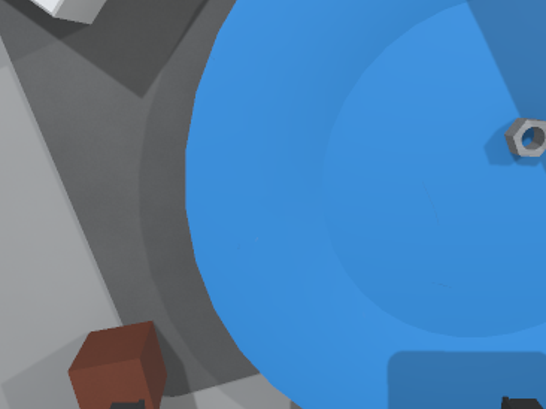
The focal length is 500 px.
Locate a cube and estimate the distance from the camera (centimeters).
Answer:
(118,370), 17.8 centimeters

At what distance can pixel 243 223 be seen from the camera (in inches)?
7.04

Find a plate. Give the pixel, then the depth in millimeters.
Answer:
(415, 176), 186 millimeters

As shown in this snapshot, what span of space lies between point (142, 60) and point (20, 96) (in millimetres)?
46

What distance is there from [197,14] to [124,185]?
0.221 ft

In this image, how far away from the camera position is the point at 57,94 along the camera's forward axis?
17.4 centimetres

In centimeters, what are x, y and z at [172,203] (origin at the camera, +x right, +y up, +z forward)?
(-3.8, 0.0, 18.8)

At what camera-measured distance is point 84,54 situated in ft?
0.559

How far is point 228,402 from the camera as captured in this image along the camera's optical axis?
0.712ft

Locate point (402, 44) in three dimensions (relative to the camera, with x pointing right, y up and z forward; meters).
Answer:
(0.045, 0.056, 0.171)

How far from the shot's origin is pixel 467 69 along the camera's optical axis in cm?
17.5

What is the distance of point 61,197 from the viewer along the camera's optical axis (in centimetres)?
18.7

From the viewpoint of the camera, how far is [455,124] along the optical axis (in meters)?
0.181

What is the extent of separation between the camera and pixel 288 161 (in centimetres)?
17.7

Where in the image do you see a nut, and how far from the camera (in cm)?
(537, 141), 18.1 cm

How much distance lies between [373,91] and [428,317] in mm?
94

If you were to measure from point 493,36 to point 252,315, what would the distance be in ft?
0.433
